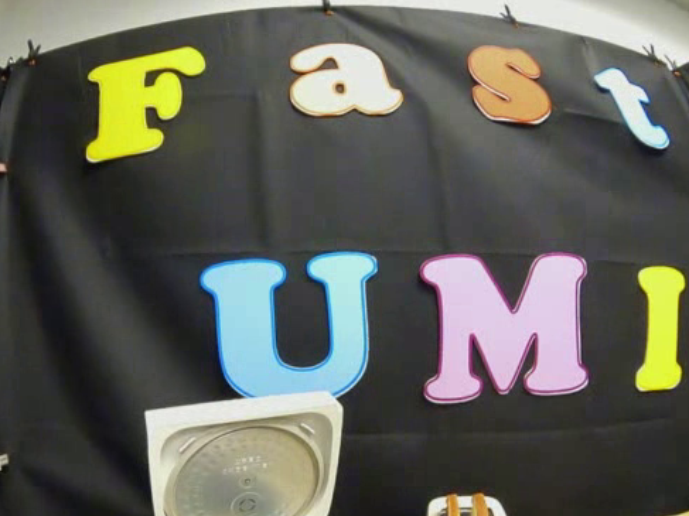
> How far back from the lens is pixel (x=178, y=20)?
95.9 cm.
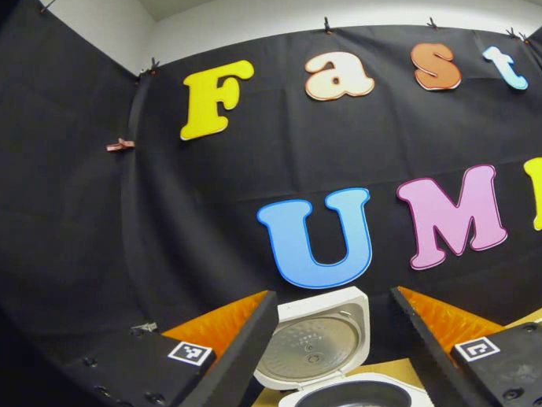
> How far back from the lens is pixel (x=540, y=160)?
50.0 cm.
